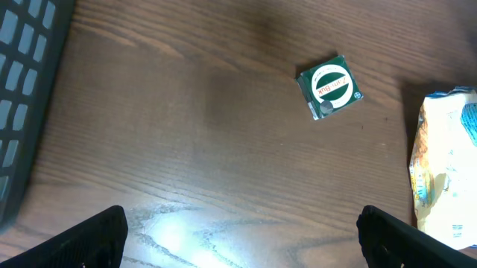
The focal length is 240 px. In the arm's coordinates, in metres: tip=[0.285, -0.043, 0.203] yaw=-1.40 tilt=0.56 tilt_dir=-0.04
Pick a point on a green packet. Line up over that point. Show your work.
Green packet: at (330, 90)
Where the gripper would land: (217, 176)
Offset right in the image ~ 0.139 m
Offset up in the image ~ 0.110 m
Image right, in the arm's axes = (cos(yaw), sin(yaw)) = (cos(-1.40), sin(-1.40)) = (0.170, -0.985)
Image up, in the arm's axes = (-sin(yaw), cos(yaw)) = (0.985, 0.170)
Move = offset right * image right + offset up * image up = 0.139 * (0.170, -0.985) + 0.110 * (0.985, 0.170) = (0.132, -0.118) m
New position = tip + move = (0.285, -0.043) + (0.132, -0.118) = (0.417, -0.161) m
Length of the move = sqrt(0.132**2 + (-0.118)**2) = 0.177 m
Lined up already (within 0.02 m)? 0.177 >= 0.02, so no
